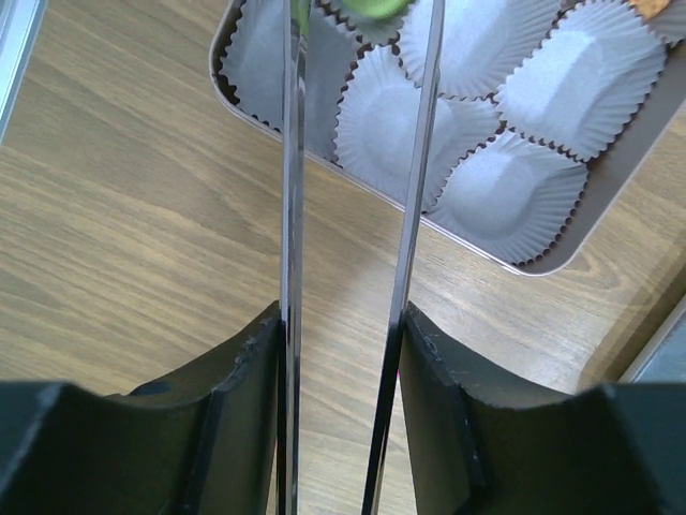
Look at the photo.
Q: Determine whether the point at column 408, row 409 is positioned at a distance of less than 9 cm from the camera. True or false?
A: False.
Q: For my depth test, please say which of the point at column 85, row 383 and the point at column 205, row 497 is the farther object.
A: The point at column 85, row 383.
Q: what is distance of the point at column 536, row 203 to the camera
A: Around 23.5 cm.
